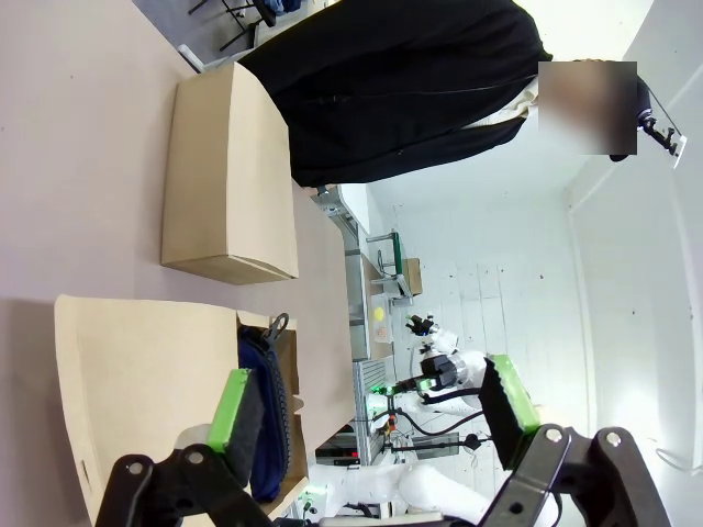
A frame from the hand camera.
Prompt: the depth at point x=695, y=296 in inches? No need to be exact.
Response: 76

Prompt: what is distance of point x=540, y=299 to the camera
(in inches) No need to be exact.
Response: 137

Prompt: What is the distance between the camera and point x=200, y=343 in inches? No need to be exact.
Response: 13

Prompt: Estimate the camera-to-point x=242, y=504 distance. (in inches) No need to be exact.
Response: 3

